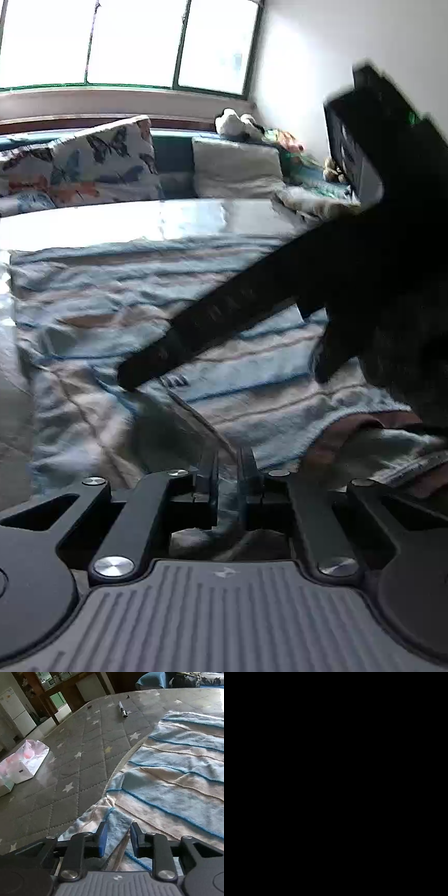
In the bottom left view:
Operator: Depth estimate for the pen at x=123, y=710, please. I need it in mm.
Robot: 416 mm
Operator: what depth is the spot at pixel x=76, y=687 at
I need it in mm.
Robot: 2780 mm
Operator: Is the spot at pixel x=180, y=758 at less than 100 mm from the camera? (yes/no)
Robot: No
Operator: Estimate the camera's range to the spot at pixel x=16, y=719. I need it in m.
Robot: 3.685 m
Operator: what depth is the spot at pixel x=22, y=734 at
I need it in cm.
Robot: 391.2 cm
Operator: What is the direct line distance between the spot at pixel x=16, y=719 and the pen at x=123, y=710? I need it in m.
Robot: 4.457 m
